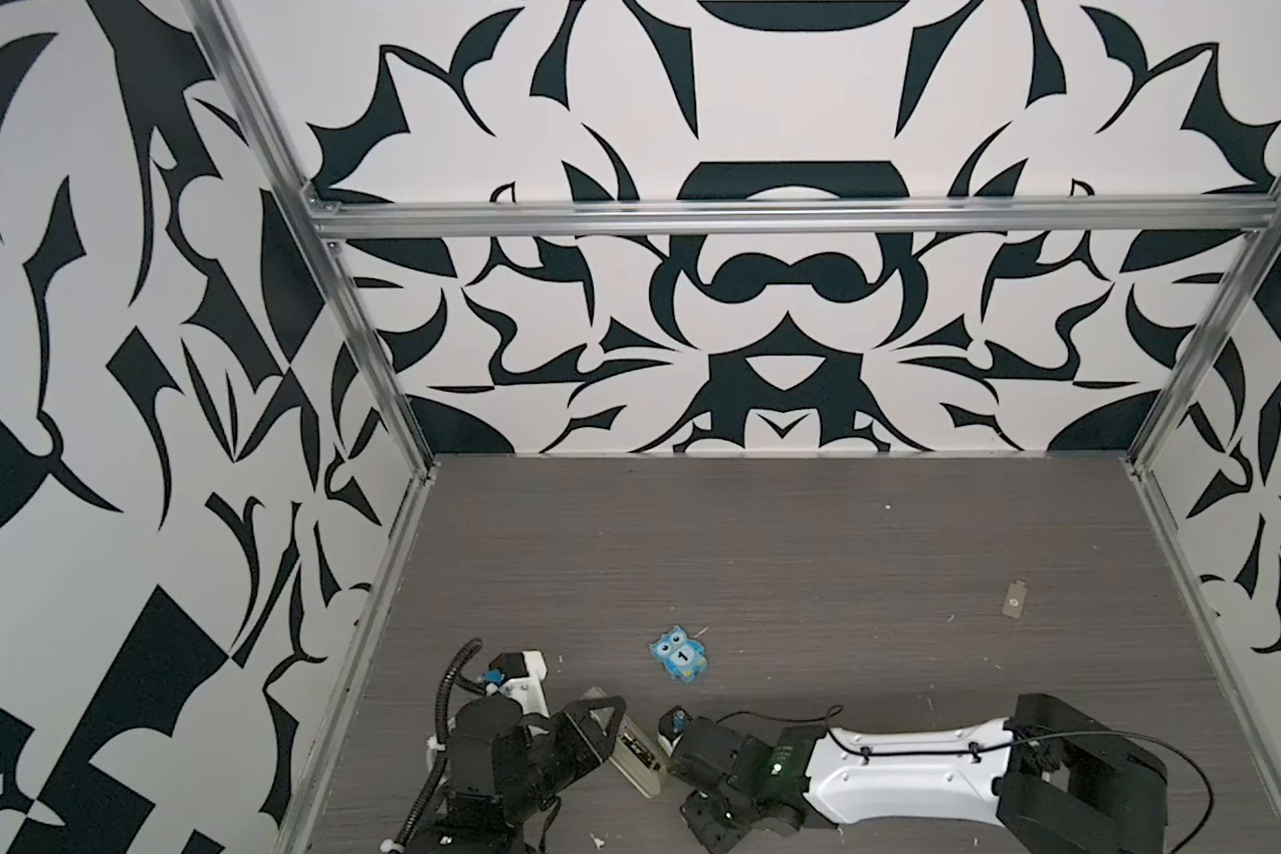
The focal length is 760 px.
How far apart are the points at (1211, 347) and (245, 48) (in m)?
1.255
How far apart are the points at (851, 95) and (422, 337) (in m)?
0.663
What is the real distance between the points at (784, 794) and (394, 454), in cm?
91.9
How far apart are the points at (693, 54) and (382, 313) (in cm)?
55.1
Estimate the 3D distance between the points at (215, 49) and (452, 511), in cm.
63.5
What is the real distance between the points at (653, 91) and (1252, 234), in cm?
76.1
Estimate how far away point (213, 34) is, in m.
0.775
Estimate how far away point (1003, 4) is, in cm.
78.5
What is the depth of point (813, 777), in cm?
61.0
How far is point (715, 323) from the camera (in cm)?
109.2
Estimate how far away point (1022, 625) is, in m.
1.032
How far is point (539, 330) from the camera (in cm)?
109.3
